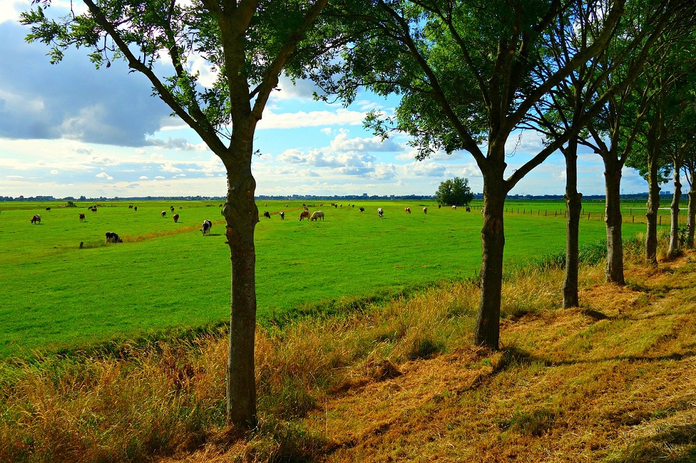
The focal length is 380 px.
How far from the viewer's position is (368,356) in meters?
9.67

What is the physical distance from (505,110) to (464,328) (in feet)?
20.3

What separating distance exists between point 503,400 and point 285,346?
5431 mm

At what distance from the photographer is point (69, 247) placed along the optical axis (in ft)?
126

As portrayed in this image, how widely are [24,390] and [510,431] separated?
9.16 m

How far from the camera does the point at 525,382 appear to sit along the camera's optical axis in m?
7.43

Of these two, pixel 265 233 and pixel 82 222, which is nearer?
pixel 265 233

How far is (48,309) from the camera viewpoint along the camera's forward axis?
1841 cm

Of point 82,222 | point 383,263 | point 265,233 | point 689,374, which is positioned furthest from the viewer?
point 82,222

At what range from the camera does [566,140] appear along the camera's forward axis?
385 inches

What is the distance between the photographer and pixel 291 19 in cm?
641

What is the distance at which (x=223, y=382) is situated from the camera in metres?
8.12

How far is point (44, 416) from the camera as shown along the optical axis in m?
6.01

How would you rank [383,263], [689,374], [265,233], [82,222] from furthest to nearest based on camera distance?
[82,222] → [265,233] → [383,263] → [689,374]

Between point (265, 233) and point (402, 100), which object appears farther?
point (265, 233)

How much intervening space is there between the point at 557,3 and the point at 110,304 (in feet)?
71.6

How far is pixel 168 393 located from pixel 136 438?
114 cm

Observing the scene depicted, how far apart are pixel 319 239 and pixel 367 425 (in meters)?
37.1

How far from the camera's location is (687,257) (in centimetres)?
1856

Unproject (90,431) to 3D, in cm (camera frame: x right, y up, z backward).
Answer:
(-411, -320, -604)

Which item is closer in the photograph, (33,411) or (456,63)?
(33,411)

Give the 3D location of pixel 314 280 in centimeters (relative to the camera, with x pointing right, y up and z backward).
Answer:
(-213, -310, -2384)

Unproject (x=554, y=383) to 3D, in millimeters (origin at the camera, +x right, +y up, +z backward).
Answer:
(3870, -2852, -7082)
